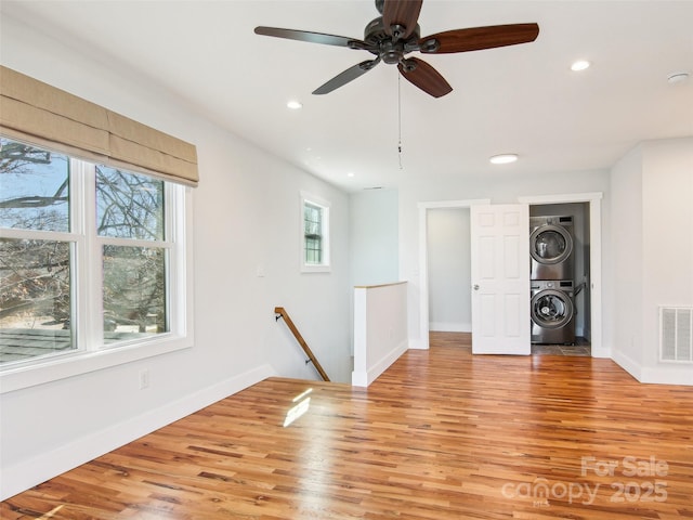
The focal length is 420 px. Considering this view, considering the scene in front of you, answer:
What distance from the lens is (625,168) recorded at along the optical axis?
4.70 metres

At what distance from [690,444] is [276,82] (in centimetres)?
359

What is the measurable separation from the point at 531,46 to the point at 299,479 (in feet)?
8.90

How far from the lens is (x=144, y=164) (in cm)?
274

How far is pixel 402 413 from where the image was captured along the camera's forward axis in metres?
3.25

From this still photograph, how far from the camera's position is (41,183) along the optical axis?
2326 mm

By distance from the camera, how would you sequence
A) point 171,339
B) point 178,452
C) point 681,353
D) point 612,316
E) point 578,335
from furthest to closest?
point 578,335
point 612,316
point 681,353
point 171,339
point 178,452

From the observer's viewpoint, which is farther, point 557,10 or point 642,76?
point 642,76

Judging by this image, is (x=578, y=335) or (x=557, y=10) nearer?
(x=557, y=10)

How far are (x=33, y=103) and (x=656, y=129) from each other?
4.72m

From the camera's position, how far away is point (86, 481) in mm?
2221

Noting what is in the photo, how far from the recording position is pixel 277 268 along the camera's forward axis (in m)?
4.68

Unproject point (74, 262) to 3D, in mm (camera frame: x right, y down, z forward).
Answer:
(-1632, 16, 2492)

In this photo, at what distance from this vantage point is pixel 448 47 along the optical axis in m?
1.87

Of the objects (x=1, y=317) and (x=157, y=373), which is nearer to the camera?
(x=1, y=317)

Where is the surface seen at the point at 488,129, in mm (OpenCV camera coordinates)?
(1299, -1191, 3795)

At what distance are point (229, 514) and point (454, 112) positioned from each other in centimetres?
312

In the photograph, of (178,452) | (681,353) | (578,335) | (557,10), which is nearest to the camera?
(557,10)

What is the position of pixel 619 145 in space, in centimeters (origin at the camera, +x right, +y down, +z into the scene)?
(281, -117, 427)

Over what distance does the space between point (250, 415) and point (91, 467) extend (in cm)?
109

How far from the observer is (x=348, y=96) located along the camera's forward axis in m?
3.05

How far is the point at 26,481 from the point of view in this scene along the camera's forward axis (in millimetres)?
2125

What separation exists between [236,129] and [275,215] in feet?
3.76
